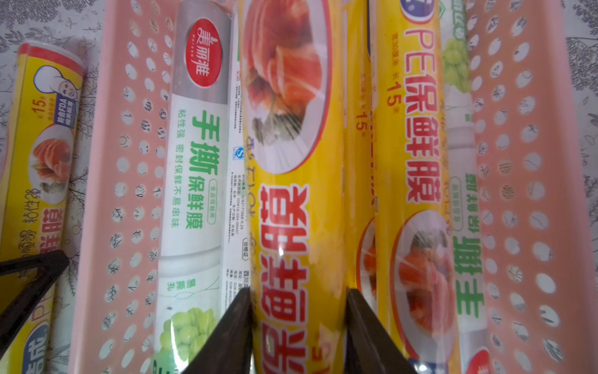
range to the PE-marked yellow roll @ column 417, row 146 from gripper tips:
9.7 centimetres
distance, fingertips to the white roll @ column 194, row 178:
10.7 centimetres
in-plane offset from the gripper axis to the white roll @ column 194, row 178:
7.4 centimetres left; 2.3 centimetres up
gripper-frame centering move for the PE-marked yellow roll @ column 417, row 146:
6.5 centimetres right; 5.4 centimetres up
